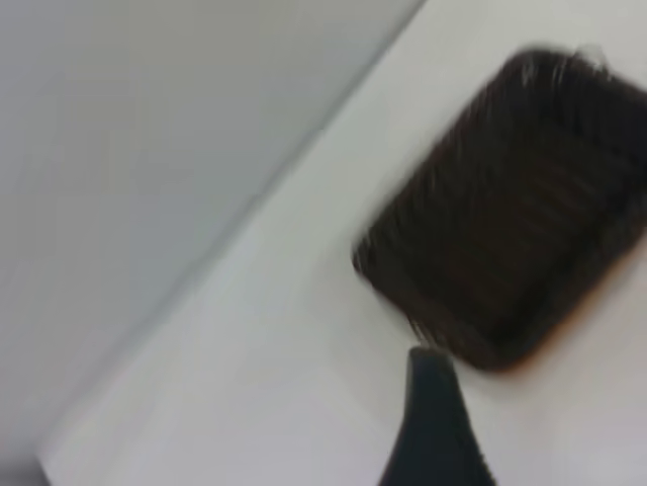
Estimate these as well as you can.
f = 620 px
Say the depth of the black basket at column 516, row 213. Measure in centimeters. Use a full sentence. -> In camera coordinates, the black basket at column 516, row 213 has a depth of 68.0 centimeters.
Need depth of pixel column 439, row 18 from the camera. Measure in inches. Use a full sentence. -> Pixel column 439, row 18 is at a depth of 33.6 inches.
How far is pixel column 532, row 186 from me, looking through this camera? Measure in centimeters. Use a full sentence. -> In this image, the depth of pixel column 532, row 186 is roughly 68.6 centimeters.
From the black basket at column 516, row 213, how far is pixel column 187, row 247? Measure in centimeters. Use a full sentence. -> The direct distance between the black basket at column 516, row 213 and pixel column 187, row 247 works out to 41.5 centimeters.
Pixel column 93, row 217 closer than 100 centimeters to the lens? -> Yep.
